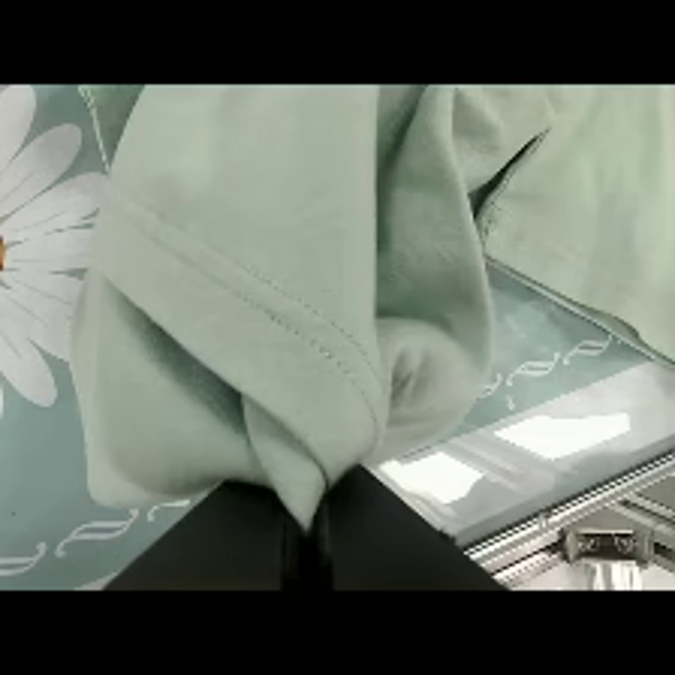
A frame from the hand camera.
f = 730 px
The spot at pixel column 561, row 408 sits 35.6 cm from the camera.
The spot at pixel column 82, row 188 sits 25.2 cm from the camera.
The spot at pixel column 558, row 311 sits 34.6 cm from the camera.
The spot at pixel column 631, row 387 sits 37.2 cm from the camera.
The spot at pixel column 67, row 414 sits 26.3 cm from the camera.
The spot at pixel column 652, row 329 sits 34.1 cm from the camera.
